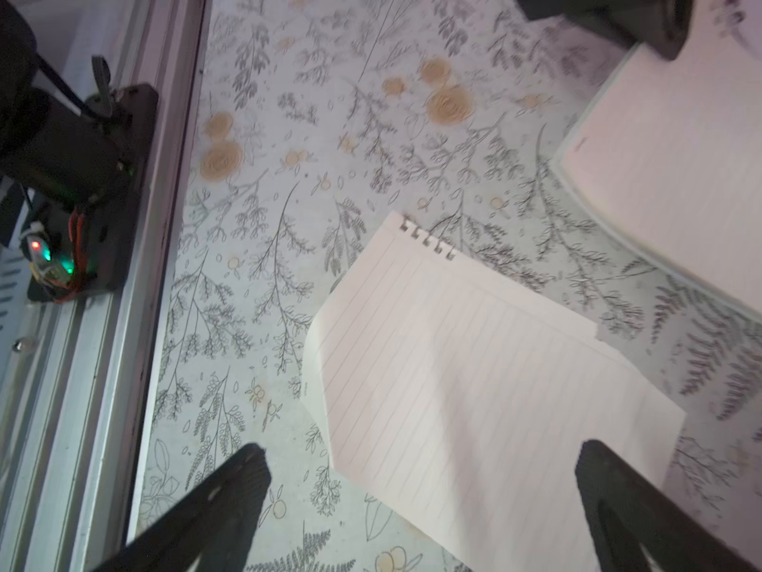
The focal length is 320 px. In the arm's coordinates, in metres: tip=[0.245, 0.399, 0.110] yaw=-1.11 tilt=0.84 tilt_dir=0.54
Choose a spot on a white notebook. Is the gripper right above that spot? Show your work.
White notebook: at (462, 384)
Going straight down, the gripper lands at: (436, 438)
Gap right in the image ~ 0.016 m
Gap up in the image ~ 0.029 m
Image right, in the arm's axes = (cos(yaw), sin(yaw)) = (cos(-1.11), sin(-1.11)) = (0.445, -0.896)
Image up, in the arm's axes = (-sin(yaw), cos(yaw)) = (0.896, 0.445)
Move = gap right * image right + gap up * image up = 0.016 * (0.445, -0.896) + 0.029 * (0.896, 0.445) = (0.033, -0.001) m
Goal = tip + move = (0.245, 0.399) + (0.033, -0.001) = (0.278, 0.398) m
Length of the move = sqrt(0.033**2 + (-0.001)**2) = 0.033 m
Lined up (within 0.02 m)? 0.033 >= 0.02, so no
